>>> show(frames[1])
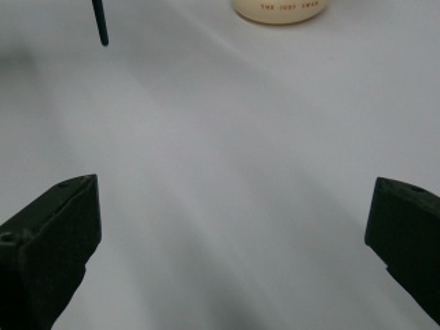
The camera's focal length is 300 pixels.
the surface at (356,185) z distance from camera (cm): 18.4
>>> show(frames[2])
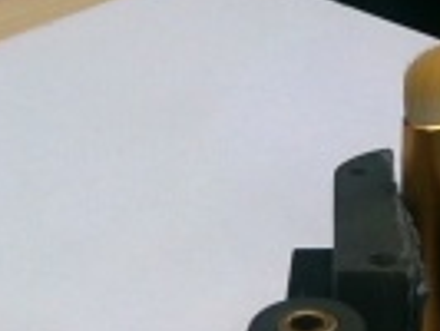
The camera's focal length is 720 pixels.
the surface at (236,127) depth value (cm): 43.2
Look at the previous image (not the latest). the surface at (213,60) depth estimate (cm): 26.8
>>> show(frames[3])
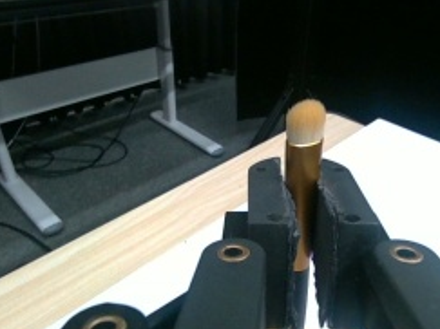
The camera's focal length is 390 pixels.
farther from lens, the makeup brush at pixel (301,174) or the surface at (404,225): surface at (404,225)
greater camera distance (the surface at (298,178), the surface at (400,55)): surface at (400,55)
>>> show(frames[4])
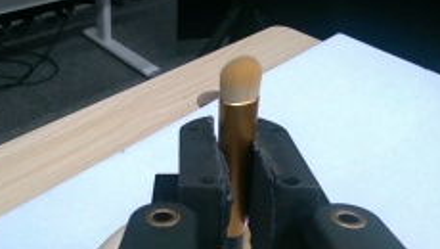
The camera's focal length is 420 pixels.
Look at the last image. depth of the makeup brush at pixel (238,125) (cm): 9.4
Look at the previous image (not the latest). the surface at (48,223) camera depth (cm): 139.4
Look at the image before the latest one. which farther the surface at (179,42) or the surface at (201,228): surface at (179,42)
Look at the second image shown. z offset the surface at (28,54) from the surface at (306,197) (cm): 10.1
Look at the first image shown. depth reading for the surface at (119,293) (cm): 15.2
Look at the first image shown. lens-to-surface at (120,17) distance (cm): 32.5
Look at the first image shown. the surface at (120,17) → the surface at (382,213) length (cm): 33.7
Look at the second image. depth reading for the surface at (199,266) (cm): 33.7
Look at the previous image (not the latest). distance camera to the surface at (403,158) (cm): 51.5
